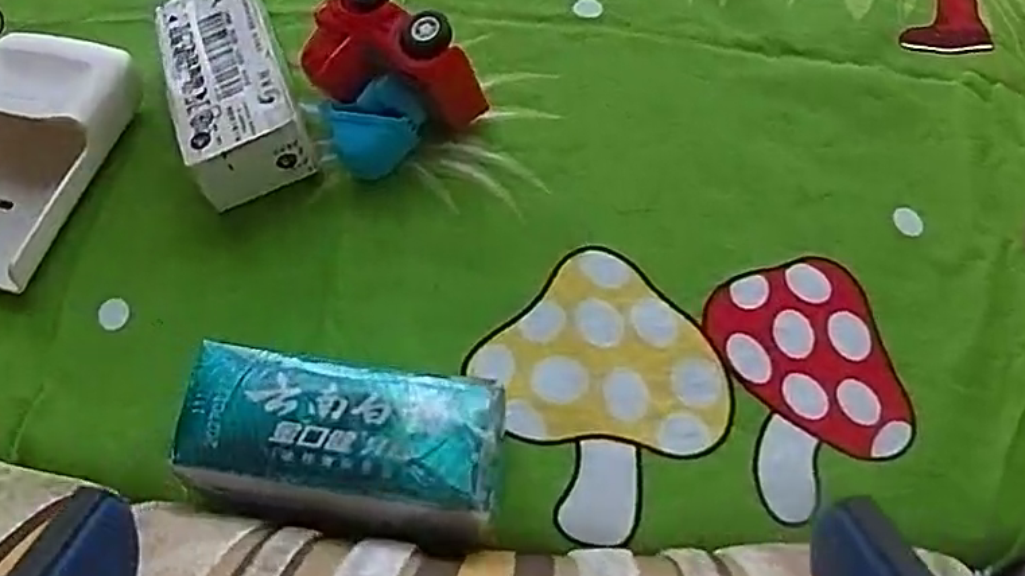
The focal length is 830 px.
Is the teal shiny box at (344, 440) thinner than 7cm across? Answer yes or no. -> Yes.
Which way must the teal shiny box at (344, 440) move to be centred horizontally in the photo, right or left? -> Right.
